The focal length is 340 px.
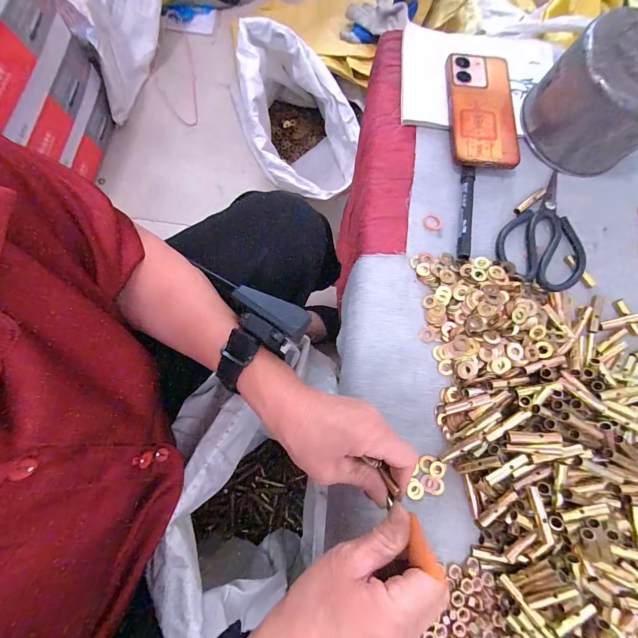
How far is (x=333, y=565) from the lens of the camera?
0.241 metres

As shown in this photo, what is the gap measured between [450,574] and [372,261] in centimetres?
31.2

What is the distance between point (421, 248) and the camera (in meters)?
0.381

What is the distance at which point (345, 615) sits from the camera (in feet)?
0.715

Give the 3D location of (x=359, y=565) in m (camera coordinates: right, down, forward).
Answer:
(0.029, 0.174, 0.238)

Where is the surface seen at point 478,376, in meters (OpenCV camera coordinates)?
(0.158, 0.057, 0.336)

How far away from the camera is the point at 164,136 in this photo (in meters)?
0.800

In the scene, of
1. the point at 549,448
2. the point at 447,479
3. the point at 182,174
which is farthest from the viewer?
the point at 182,174

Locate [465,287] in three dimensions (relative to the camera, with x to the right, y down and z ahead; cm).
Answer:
(15.5, -3.3, 35.9)

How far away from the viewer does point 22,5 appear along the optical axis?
0.510m

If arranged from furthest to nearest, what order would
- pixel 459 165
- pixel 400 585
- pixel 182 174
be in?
1. pixel 182 174
2. pixel 459 165
3. pixel 400 585

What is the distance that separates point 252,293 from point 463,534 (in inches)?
11.93

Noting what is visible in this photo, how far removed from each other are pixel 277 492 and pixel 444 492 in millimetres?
317

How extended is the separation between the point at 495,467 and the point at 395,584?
141mm

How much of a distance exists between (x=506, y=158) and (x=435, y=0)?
638 millimetres

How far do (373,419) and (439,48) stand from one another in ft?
1.472

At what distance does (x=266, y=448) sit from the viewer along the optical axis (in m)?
0.586

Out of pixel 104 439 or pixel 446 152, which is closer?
pixel 104 439

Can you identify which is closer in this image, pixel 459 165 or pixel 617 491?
pixel 617 491

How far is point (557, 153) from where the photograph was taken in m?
0.395

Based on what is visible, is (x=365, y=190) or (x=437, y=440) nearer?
(x=437, y=440)

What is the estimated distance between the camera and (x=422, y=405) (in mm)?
346

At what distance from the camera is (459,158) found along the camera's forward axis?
1.276 feet
